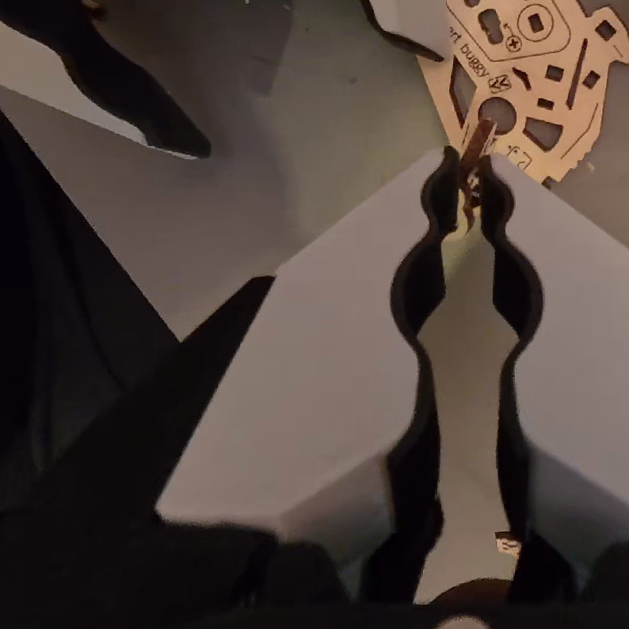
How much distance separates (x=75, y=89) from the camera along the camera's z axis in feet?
0.439

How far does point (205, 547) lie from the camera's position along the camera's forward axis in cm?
6.9

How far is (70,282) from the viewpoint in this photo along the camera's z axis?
291 millimetres

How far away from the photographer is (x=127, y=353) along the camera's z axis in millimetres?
311

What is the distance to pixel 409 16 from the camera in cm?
11.7

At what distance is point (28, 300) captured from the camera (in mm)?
296

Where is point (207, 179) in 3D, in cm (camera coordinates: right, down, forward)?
(-2.9, -4.3, 20.3)

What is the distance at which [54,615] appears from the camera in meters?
0.067

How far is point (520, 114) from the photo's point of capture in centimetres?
14.1

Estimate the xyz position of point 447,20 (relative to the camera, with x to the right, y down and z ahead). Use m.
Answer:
(0.029, -0.063, 0.126)

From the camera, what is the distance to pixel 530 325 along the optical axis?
0.094 m
